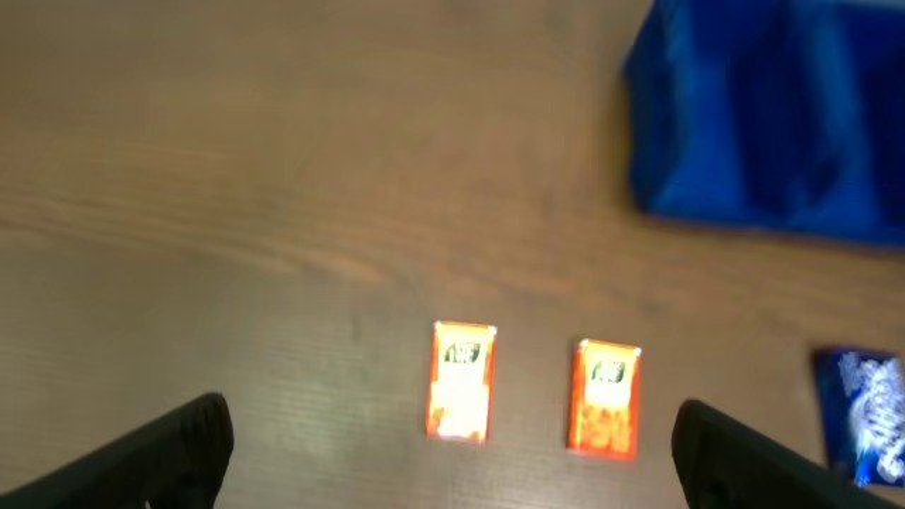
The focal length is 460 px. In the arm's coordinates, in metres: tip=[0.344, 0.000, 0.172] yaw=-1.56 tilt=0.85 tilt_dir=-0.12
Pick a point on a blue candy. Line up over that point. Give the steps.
Blue candy: at (859, 373)
Where the gripper would land: (413, 428)
Gap right in the picture ≈ 0.256 m
Gap up in the picture ≈ 0.038 m
Picture right, in the arm's axes = (cos(yaw), sin(yaw)) = (cos(-1.56), sin(-1.56)) = (0.011, -1.000)
Picture up, in the arm's axes = (-sin(yaw), cos(yaw)) = (1.000, 0.011)
Move = gap right × picture right + gap up × picture up = 0.256 × (0.011, -1.000) + 0.038 × (1.000, 0.011) = (0.041, -0.256) m
Target = tip + move = (0.344, 0.000) + (0.041, -0.256) = (0.385, -0.256) m
Length of the move = √(0.041² + (-0.256)²) = 0.259 m
Lined up before moving (within 0.02 m)? 0.259 ≥ 0.02, so no
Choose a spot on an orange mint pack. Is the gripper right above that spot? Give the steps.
Orange mint pack: at (608, 361)
Where the gripper would land: (413, 428)
Gap right in the picture ≈ 0.112 m
Gap up in the picture ≈ 0.041 m
Picture right, in the arm's axes = (cos(yaw), sin(yaw)) = (cos(-1.56), sin(-1.56)) = (0.011, -1.000)
Picture up, in the arm's axes = (-sin(yaw), cos(yaw)) = (1.000, 0.011)
Move = gap right × picture right + gap up × picture up = 0.112 × (0.011, -1.000) + 0.041 × (1.000, 0.011) = (0.042, -0.112) m
Target = tip + move = (0.344, 0.000) + (0.042, -0.112) = (0.386, -0.112) m
Length of the move = √(0.042² + (-0.112)²) = 0.120 m
Lined up (within 0.02 m)? 0.120 ≥ 0.02, so no
